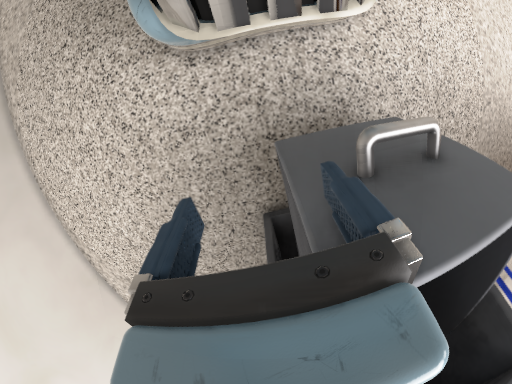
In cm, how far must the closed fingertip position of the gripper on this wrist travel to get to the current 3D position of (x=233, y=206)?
40.9

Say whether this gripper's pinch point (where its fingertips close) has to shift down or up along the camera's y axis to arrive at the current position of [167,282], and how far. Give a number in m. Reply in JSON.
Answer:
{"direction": "down", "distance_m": 0.030}

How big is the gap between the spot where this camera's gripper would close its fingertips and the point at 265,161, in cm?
35.4

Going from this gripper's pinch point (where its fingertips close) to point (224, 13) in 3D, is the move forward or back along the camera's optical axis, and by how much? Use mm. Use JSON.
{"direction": "forward", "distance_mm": 45}

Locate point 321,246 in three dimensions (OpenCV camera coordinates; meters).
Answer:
(0.045, 0.037, 0.137)

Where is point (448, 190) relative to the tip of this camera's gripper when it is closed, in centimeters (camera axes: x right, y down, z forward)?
(17.0, -0.5, -1.8)

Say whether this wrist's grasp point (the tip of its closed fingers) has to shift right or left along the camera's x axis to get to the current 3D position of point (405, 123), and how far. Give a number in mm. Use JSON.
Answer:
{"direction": "right", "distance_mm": 146}

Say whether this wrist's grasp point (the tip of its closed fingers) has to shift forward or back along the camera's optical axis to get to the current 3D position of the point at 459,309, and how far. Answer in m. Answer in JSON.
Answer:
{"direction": "forward", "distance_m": 0.044}

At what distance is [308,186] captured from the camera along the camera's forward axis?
0.685ft

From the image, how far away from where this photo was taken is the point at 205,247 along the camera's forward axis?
627mm

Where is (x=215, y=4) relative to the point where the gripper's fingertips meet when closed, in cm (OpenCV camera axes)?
(-5.1, -22.8, 2.9)

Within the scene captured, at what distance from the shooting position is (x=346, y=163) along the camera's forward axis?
229 mm

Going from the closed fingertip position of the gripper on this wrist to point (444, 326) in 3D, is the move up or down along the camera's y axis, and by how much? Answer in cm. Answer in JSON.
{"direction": "down", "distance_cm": 25.2}

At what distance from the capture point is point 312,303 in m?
0.049

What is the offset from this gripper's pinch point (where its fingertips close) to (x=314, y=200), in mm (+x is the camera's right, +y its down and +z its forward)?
(50, 4, 32)

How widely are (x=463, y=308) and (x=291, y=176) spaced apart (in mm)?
365

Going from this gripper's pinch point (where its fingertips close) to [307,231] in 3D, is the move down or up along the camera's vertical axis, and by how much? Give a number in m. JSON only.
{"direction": "down", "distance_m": 0.027}

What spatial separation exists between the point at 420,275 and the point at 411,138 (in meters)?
0.234

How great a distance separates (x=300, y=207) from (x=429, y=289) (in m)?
0.379

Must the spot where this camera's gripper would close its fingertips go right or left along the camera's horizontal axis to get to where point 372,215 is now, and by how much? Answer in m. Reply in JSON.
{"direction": "right", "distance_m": 0.049}
